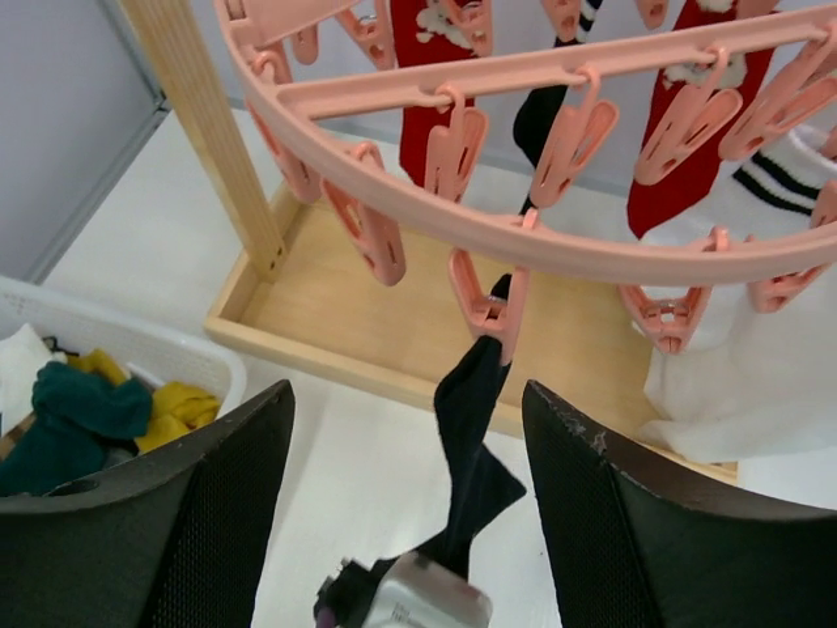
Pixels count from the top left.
- For alignment with the white plastic laundry basket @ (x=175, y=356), what lateral step should the arm take?
[A] right 24 cm
[B] left 24 cm
- B
- How far back from the lens is the white plastic laundry basket?
[A] 51 cm
[B] 29 cm
[C] 16 cm
[D] 9 cm
- A
